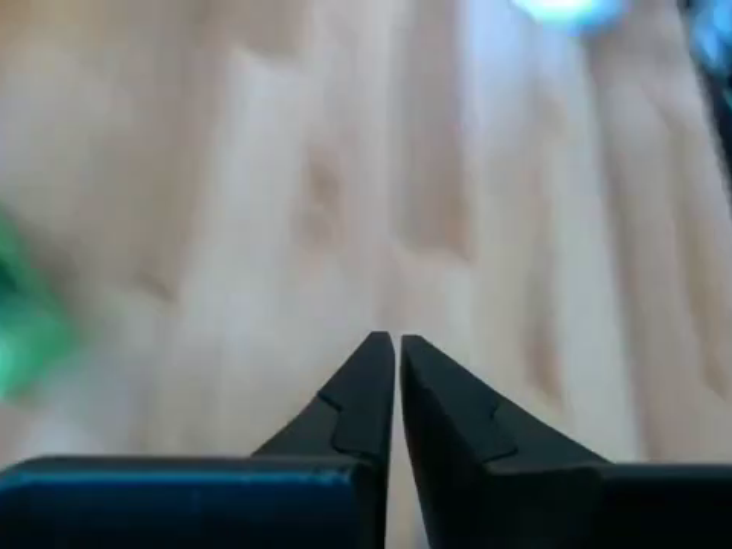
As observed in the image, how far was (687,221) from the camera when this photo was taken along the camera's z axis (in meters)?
0.302

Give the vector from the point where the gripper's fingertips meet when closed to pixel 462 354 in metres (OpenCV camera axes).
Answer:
(0.039, 0.018, 0.124)

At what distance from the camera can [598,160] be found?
0.302 metres

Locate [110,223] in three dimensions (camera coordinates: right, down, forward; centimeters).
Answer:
(-11.3, -2.3, 21.5)

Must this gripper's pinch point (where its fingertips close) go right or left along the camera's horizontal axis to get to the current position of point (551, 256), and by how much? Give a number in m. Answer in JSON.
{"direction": "right", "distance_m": 0.092}

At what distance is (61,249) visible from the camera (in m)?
0.206

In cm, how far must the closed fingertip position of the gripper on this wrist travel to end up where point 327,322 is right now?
11.6

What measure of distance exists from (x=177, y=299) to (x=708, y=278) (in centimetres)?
29.0

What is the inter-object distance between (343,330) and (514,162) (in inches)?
5.67

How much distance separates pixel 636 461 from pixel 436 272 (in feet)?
0.426

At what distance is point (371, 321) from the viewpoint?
0.750ft

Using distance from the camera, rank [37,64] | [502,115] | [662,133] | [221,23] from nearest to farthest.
[37,64]
[221,23]
[502,115]
[662,133]

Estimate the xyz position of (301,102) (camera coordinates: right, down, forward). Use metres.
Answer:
(-0.035, -0.092, 0.264)

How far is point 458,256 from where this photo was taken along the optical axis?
0.830 ft

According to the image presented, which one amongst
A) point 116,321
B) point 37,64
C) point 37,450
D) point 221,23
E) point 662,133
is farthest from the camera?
point 662,133

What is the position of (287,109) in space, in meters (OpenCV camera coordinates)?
(-0.042, -0.088, 0.261)

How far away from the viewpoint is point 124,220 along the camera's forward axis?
217 mm

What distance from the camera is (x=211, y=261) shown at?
220mm

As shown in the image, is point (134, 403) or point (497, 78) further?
point (497, 78)

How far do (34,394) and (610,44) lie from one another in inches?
15.65

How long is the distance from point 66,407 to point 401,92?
0.753 ft

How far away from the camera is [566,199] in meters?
0.285

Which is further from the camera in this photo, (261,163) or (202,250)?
(261,163)

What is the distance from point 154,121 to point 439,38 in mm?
180

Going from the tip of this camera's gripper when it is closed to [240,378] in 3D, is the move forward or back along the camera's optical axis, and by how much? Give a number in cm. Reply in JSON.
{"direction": "forward", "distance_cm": 9.5}

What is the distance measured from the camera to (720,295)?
28.6cm
